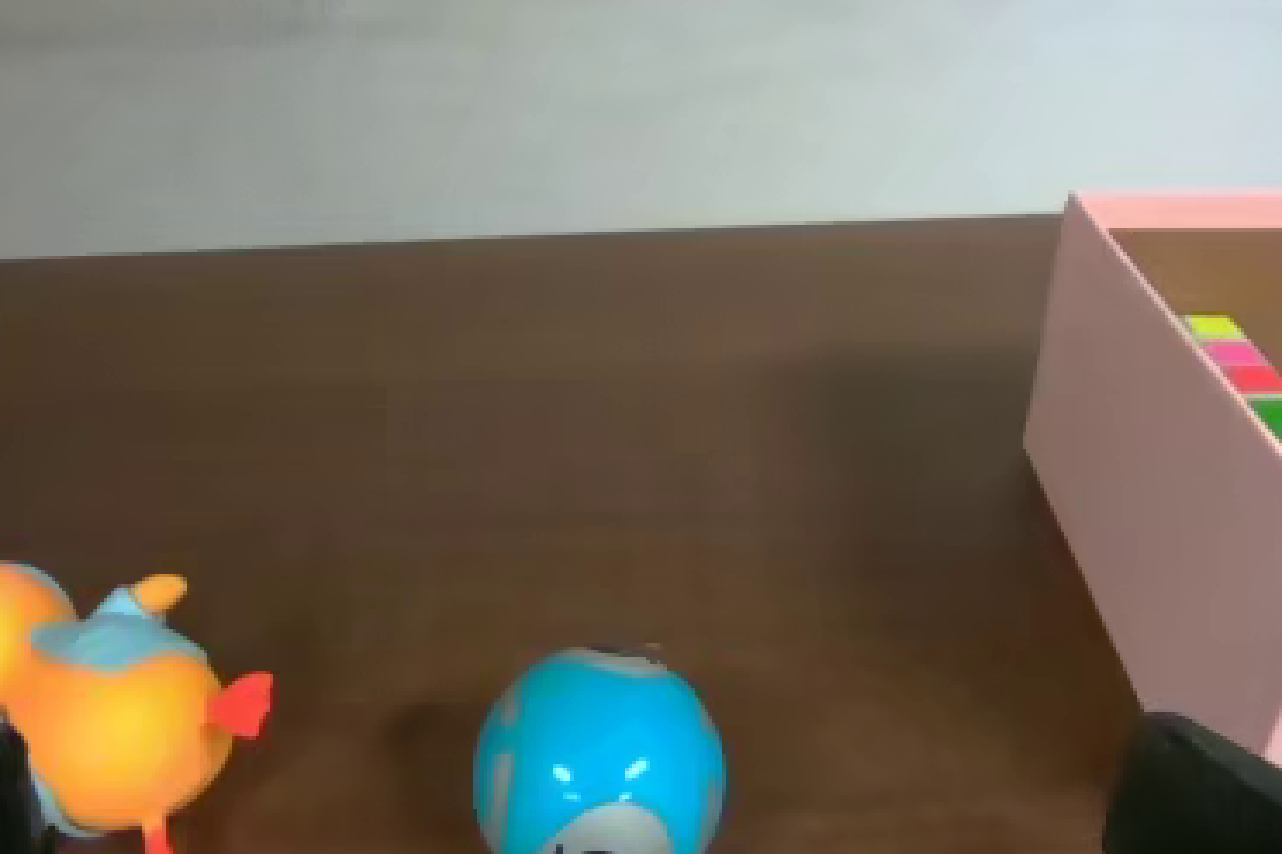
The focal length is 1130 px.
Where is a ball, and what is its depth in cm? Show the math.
Pixel: (596, 745)
Edges: (475, 779), (723, 779)
Span in the image = 723 - 475 = 248 px
Actual span: about 5.6 cm
Depth = focal length * actual span / span in the image = 1130 * 5.6 / 248 = 25.5 cm
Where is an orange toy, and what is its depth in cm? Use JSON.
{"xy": [105, 689], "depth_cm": 27.3}
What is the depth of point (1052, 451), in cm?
39.7
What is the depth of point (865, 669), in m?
0.33
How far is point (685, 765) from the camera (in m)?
0.25
